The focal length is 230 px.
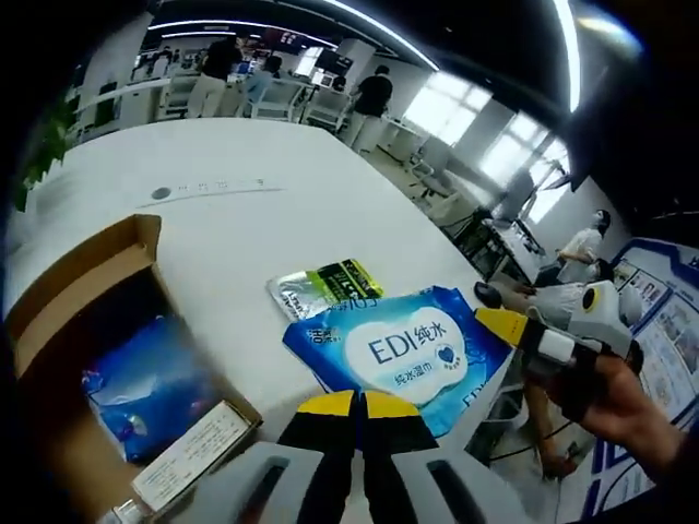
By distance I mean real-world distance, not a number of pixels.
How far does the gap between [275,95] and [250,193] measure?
2.274 m

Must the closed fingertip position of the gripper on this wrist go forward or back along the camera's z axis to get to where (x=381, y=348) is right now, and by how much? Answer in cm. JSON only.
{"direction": "forward", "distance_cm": 2.1}

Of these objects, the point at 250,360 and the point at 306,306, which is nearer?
the point at 250,360

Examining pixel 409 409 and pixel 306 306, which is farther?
pixel 306 306

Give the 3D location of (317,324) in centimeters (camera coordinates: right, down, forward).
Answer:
(-2.7, 2.6, 14.2)

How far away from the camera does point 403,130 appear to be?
134.01 inches

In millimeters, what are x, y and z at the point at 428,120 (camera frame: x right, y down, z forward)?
(1273, -3030, 3353)

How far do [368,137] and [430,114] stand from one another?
155.9 cm

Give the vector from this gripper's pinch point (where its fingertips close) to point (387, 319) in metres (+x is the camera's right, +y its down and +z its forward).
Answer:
(0.022, -0.025, 0.039)

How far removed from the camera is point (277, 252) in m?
0.323

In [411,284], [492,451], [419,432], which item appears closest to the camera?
[419,432]

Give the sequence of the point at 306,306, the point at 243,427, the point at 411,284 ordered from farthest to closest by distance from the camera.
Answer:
the point at 411,284 → the point at 306,306 → the point at 243,427

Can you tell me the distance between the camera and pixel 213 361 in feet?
0.627

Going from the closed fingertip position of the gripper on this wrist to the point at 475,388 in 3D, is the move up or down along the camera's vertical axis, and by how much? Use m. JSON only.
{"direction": "down", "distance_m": 0.029}

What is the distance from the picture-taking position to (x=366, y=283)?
36.1 cm

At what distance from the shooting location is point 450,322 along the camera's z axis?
18.2 centimetres

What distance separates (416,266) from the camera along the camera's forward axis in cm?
46.8

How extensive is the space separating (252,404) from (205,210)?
0.308 metres

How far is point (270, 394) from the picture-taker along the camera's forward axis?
7.89 inches

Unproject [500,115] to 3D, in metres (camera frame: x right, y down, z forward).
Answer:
(2.372, -2.844, 2.543)

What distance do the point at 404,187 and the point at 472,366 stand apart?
3.105m

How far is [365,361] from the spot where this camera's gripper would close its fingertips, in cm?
1.2

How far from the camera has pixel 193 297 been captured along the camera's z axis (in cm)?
21.9

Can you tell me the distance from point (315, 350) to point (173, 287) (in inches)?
8.60

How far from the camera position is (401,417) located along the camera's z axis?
81mm

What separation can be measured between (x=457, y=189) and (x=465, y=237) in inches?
47.57

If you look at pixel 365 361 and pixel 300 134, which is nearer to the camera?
pixel 365 361
